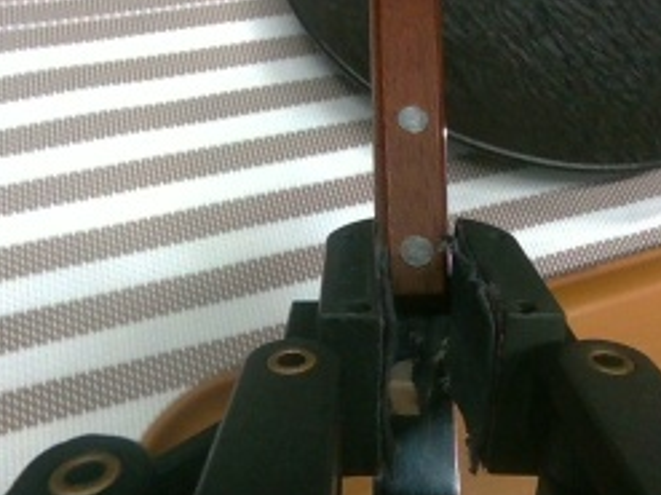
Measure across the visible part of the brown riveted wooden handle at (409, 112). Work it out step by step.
Physical size ≈ 1.1 cm
Opposite edges: (375, 114), (442, 112)
Size in pixels = √((442 - 375)² + (114 - 112)²) = 67 px
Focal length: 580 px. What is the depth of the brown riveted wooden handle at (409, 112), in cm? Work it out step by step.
Distance from the camera = focal length · physical size / size in pixels = 580 · 1.1 / 67 = 9.5 cm
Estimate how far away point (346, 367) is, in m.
0.076
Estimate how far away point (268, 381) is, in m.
0.068
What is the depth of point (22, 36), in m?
0.212
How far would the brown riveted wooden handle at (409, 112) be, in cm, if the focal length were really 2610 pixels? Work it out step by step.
Distance from the camera = focal length · physical size / size in pixels = 2610 · 1.1 / 67 = 42.9 cm
